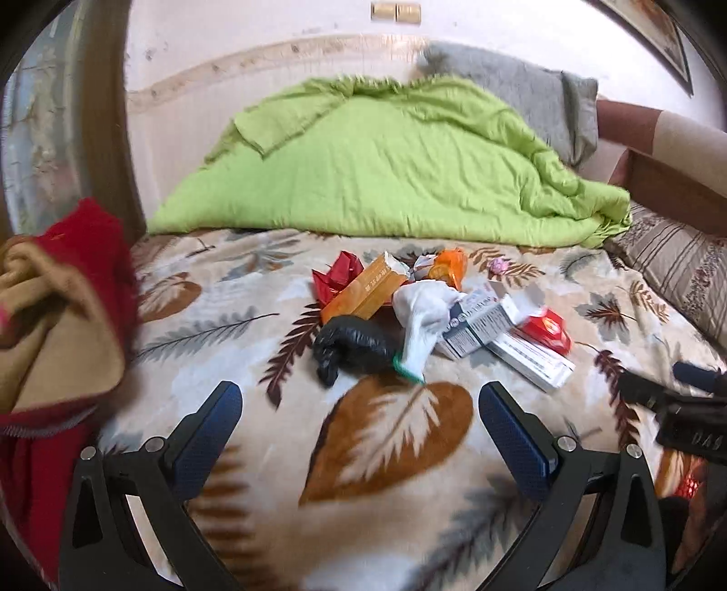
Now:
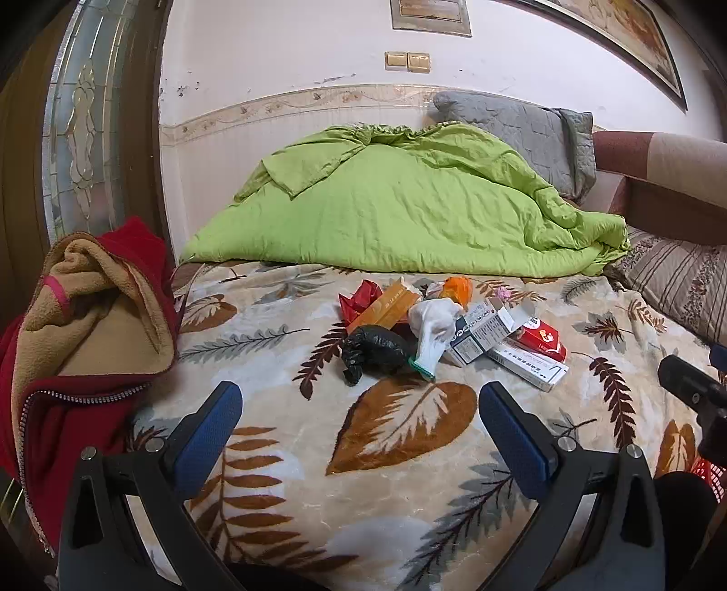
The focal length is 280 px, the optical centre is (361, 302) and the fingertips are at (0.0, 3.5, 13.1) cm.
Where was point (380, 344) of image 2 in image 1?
[359, 342]
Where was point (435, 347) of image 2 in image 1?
[424, 342]
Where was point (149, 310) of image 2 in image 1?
[93, 318]
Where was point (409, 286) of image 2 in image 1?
[394, 264]
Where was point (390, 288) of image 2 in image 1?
[371, 264]
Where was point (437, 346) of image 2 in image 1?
[427, 340]
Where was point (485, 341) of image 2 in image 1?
[485, 333]
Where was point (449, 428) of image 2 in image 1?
[439, 446]
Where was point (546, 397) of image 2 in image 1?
[550, 401]
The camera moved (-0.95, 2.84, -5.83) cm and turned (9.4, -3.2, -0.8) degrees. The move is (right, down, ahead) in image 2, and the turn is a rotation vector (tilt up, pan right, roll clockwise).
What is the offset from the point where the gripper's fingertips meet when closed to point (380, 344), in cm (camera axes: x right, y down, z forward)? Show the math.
Same point in image 1: (359, 342)
Lens distortion: small
Corrected for the turn = (359, 342) rotated by (-9.4, 3.2, 0.8) degrees = (374, 391)
Parallax in y = 391 - 344 = 47 px
Pixels from centre = 391 - 302 = 89 px
Depth = (focal length * move down - pixels from centre * move ahead) / parallax = (280 * 2.84 - 89 * (-5.83)) / 47 = (795.2 - (-518.87)) / 47 = 1314.07 / 47 = 28.0 cm
Right of the camera = (x - centre x) * depth / focal length = (380 - 361) * 28.0 / 280 = 1.9 cm
Down from the camera = (y - centre y) * depth / focal length = (344 - 302) * 28.0 / 280 = 4.2 cm
Offset = (right, down, depth) - fingertips = (1.9, 4.2, 28.0) - (0.0, 3.5, 13.1) = (1.9, 0.7, 14.9) cm
Between the fingers? no
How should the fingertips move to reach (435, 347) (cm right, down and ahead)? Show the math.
Same point in image 1: (424, 342)
Lens distortion: small
Corrected for the turn = (424, 342) rotated by (-9.4, 3.2, 0.8) degrees = (443, 392)
Parallax in y = 392 - 347 = 45 px
Pixels from centre = 392 - 302 = 90 px
Depth = (focal length * move down - pixels from centre * move ahead) / parallax = (280 * 2.84 - 90 * (-5.83)) / 45 = (795.2 - (-524.7)) / 45 = 1319.9 / 45 = 29.3 cm
Right of the camera ≈ 8.0 cm
Down from the camera ≈ 4.8 cm
Offset = (right, down, depth) - fingertips = (8.0, 4.8, 29.3) - (0.0, 3.5, 13.1) = (8.0, 1.3, 16.2) cm
Between the fingers? no
